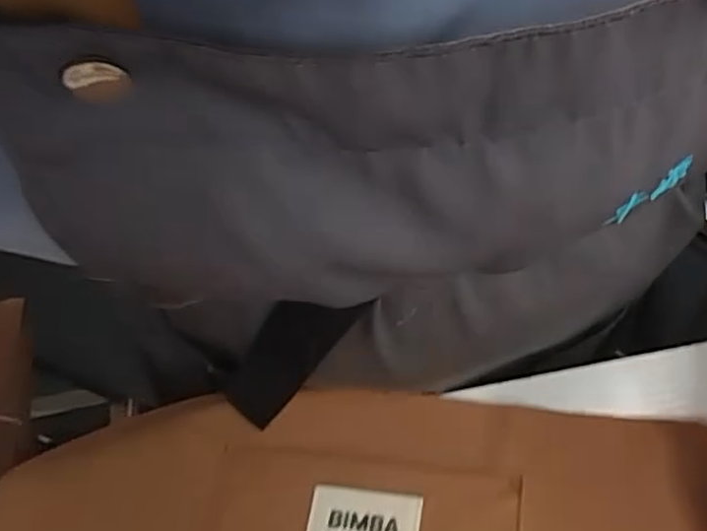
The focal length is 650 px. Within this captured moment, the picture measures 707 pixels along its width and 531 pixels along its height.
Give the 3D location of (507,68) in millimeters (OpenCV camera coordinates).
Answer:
(38, -49, 154)

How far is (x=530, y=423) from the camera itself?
0.371 m

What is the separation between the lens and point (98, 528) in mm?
400

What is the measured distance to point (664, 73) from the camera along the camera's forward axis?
0.550 feet

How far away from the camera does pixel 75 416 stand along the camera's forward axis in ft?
3.972

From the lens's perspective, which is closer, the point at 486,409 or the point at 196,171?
the point at 196,171

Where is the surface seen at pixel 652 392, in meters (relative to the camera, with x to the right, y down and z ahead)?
(0.177, 0.076, 0.364)

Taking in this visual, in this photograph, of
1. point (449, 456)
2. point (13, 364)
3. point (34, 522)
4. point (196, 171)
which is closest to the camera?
point (196, 171)

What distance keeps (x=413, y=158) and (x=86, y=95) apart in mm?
83

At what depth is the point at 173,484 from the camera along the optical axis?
0.402 metres

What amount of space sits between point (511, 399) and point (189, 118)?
266 millimetres

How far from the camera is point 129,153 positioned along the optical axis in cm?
19.2

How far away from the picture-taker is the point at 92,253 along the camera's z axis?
8.79 inches

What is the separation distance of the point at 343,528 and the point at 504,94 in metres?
0.282

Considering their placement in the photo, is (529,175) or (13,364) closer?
(529,175)

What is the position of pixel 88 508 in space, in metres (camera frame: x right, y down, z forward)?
(-0.134, 0.128, 0.406)

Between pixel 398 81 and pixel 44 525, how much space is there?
354 millimetres

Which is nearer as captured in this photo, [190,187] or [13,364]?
[190,187]

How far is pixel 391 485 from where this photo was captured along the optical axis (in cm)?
37.6

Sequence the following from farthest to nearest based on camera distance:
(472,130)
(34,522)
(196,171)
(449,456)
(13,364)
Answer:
(13,364)
(34,522)
(449,456)
(196,171)
(472,130)

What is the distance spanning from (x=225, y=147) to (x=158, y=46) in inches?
1.34

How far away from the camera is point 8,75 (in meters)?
0.174

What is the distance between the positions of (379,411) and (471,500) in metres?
0.072
